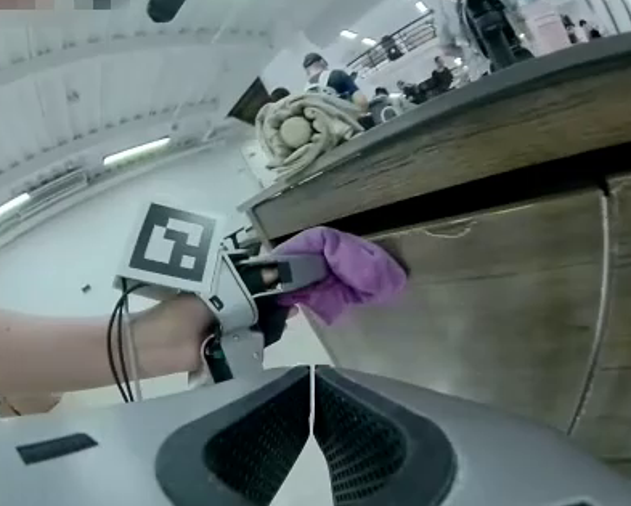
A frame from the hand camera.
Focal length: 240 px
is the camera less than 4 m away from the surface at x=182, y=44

Yes

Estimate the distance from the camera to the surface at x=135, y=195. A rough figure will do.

Maybe 3.9 m.

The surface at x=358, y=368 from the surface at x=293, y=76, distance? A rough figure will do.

The distance is about 3.6 m.

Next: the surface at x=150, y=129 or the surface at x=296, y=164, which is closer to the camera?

Looks like the surface at x=296, y=164.

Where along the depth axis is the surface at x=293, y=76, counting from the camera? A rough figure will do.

About 2.9 m.

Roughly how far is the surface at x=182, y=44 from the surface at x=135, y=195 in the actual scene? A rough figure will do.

Somewhere around 3.1 m.

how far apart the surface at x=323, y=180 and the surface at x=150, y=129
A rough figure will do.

I get 4.3 m.

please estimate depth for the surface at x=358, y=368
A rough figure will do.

Roughly 0.4 m from the viewpoint.

